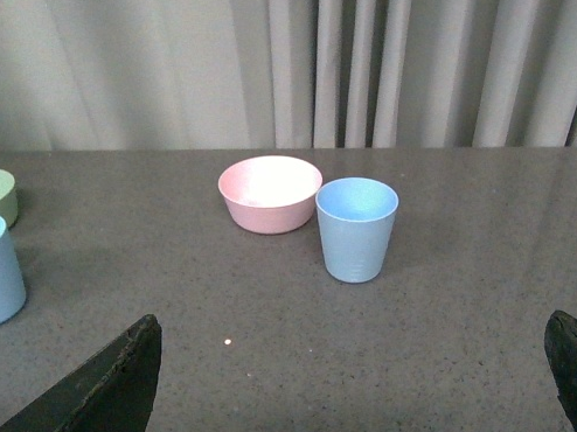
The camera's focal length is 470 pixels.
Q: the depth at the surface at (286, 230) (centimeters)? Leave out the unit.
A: 53.1
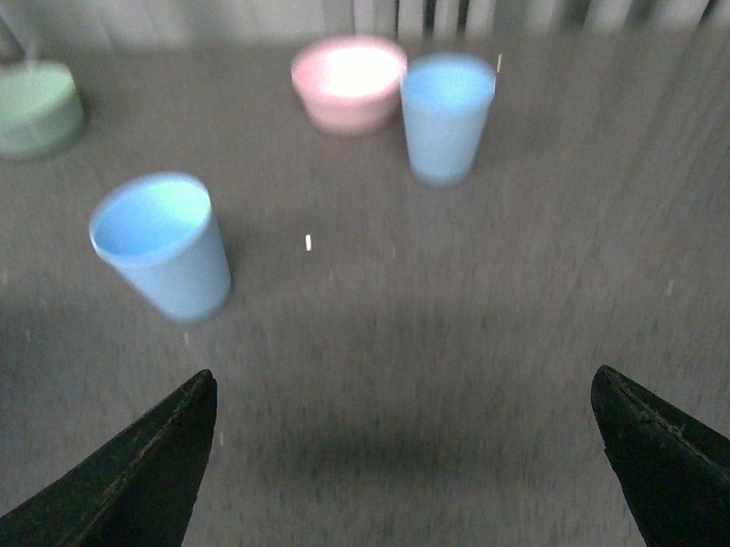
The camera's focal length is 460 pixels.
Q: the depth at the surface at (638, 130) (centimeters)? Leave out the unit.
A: 47.1
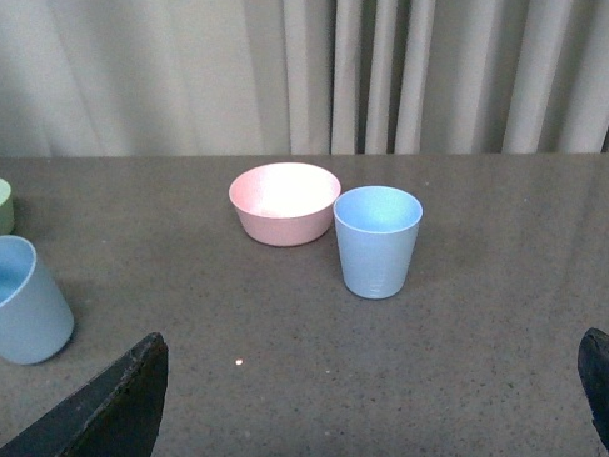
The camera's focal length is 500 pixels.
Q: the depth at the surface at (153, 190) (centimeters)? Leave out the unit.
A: 65.7
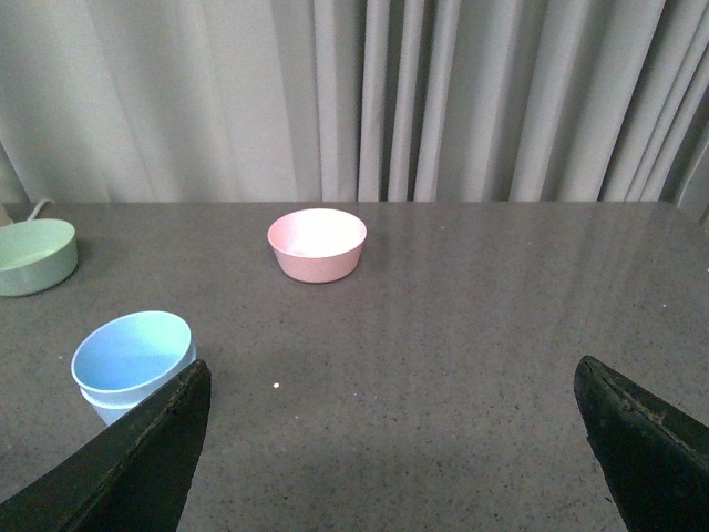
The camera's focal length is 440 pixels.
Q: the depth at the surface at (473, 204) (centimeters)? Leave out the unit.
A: 73.0
